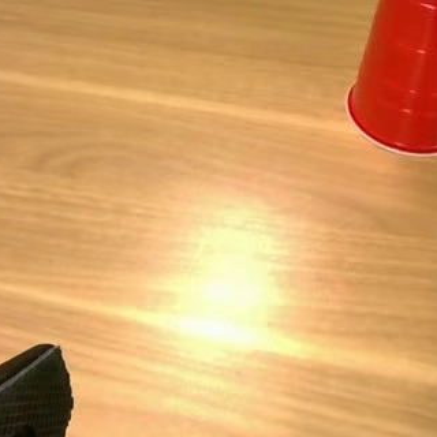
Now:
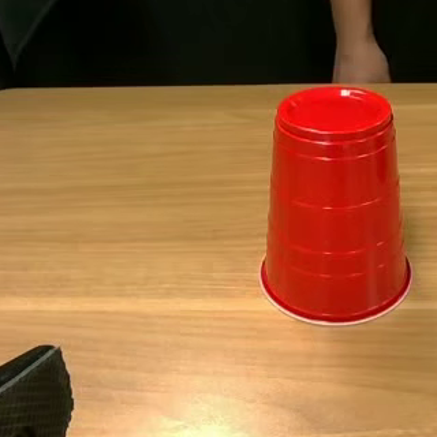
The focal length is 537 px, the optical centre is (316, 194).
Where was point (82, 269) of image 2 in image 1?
[190, 74]
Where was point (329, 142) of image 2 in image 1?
out of view
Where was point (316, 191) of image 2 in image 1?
[416, 35]
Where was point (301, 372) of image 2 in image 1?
[374, 186]
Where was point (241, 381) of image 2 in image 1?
[324, 185]
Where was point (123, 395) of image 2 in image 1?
[230, 181]
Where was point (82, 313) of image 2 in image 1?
[193, 111]
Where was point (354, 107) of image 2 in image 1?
out of view
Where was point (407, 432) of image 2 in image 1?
out of view
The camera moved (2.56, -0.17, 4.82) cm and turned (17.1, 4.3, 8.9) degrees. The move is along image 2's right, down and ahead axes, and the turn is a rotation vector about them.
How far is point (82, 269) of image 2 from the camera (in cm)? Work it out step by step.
Match in image 1: (190, 74)
Lens distortion: small
Without the rotation = (190, 74) rotated by (-17.1, -4.3, -8.9) degrees = (144, 259)
Shift in x = 144 - 82 = 62 px
Pixels from centre = 144 - 316 = -172 px
Depth = (focal length · move right - pixels from centre · move ahead) / shift = (537 · 2.56 - (-172) · 4.82) / 62 = (1374.72 - (-829.04)) / 62 = 2203.76 / 62 = 35.5 cm
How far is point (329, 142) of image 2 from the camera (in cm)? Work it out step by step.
Match in image 1: out of view, so can't triangulate
Depth ≈ 26.2 cm
